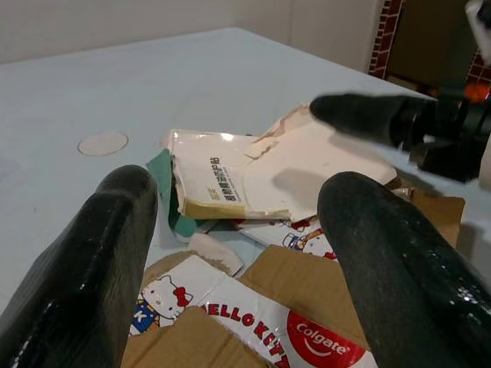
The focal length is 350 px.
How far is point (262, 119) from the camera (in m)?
0.399
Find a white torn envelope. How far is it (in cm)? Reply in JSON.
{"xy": [269, 176], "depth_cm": 28.4}
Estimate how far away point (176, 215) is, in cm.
25.4
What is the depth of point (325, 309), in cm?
17.4
